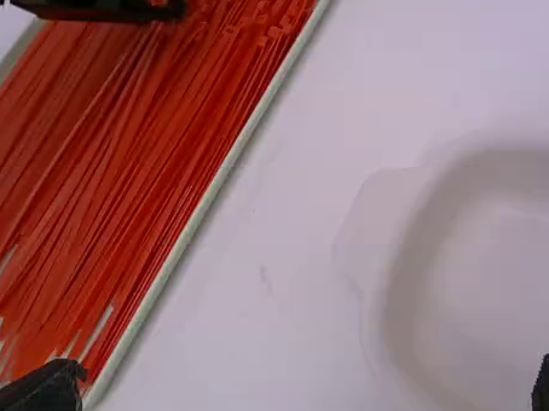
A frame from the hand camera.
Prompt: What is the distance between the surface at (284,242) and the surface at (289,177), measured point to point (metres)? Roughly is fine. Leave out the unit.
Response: 0.04

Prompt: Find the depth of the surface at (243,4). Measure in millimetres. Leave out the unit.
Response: 345

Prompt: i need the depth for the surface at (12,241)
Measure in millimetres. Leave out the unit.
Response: 345

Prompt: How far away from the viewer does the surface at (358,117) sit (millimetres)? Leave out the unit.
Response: 294

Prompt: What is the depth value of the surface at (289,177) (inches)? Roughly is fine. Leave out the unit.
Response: 12

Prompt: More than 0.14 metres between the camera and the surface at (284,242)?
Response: yes

